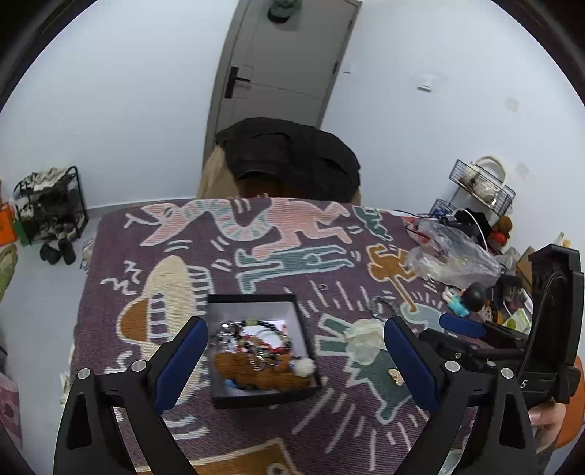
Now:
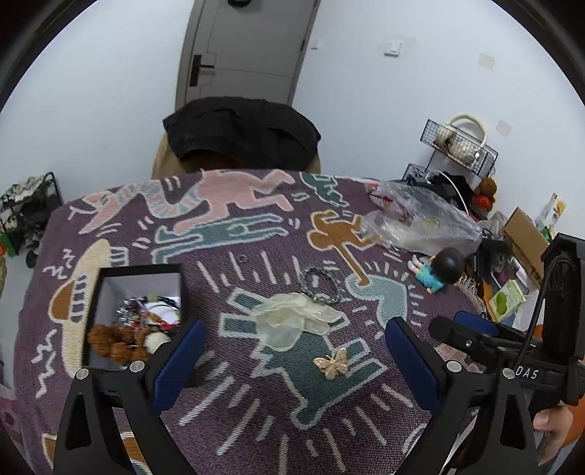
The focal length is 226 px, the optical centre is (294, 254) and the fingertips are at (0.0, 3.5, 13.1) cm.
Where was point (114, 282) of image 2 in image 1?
[217, 307]
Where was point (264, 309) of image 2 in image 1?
[355, 332]
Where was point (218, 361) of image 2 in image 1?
[319, 376]
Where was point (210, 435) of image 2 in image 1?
[319, 438]
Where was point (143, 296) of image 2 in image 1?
[242, 320]
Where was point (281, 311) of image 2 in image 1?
[369, 334]
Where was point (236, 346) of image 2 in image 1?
[332, 362]
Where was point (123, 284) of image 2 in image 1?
[224, 309]
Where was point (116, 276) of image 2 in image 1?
[223, 302]
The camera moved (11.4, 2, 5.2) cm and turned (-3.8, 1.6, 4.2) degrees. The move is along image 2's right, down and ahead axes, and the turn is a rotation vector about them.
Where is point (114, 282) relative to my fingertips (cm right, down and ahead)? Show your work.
Same point in image 1: (217, 307)
Lens distortion: too large to triangulate
Depth ≈ 19.4 cm
Right of the camera ≈ -20.3 cm
Down from the camera ≈ 3.2 cm
From the fingertips = (right, down, depth) - fingertips = (-20.3, 3.2, 19.4) - (0.0, 3.5, 13.1) = (-20.3, -0.3, 6.3) cm
Between the fingers? no
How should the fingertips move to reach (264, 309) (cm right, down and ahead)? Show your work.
Same point in image 1: (355, 332)
Lens distortion: too large to triangulate
Depth ≈ 23.6 cm
Right of the camera ≈ -3.2 cm
Down from the camera ≈ 6.0 cm
From the fingertips = (right, down, depth) - fingertips = (-3.2, 6.0, 23.6) - (0.0, 3.5, 13.1) = (-3.2, 2.5, 10.5) cm
Between the fingers? no
